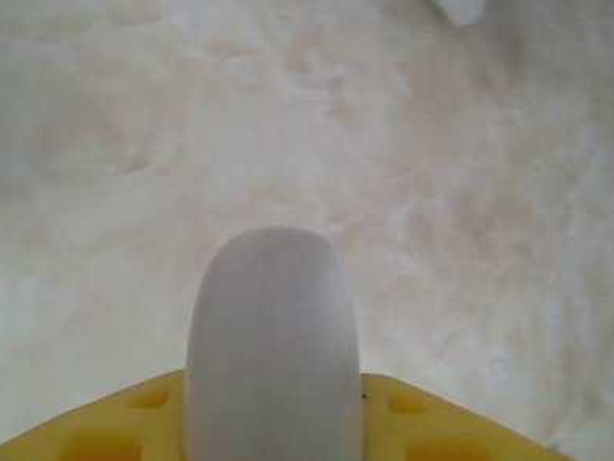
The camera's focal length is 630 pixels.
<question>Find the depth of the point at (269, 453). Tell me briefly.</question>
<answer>About 6.7 cm.</answer>
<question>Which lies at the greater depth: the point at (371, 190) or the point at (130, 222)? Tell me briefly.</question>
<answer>the point at (371, 190)</answer>
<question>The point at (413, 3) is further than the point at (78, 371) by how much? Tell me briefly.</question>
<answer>13.8 cm, approximately.</answer>
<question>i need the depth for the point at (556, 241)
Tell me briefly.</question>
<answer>Roughly 39.3 cm from the viewpoint.</answer>
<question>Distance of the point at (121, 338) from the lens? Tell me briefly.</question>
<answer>That's 17.5 cm.</answer>
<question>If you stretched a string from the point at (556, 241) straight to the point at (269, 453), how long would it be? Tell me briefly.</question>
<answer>Roughly 36.2 cm in a straight line.</answer>
